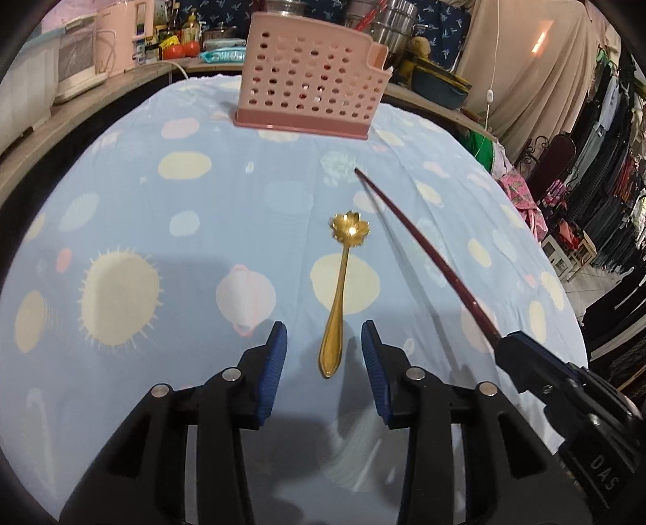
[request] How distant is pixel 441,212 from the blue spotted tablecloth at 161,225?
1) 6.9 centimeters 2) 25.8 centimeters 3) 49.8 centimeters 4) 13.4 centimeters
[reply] 2
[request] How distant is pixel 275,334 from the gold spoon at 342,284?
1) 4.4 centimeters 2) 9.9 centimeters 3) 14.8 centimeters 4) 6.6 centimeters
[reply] 4
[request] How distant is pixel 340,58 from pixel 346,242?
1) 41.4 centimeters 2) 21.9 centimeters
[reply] 2
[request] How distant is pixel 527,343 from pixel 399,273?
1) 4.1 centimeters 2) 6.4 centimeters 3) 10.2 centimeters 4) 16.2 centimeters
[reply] 3
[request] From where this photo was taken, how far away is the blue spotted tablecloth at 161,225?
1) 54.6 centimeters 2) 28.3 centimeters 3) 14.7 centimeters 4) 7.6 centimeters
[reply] 3
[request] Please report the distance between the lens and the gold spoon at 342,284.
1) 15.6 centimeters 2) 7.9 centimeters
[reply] 1
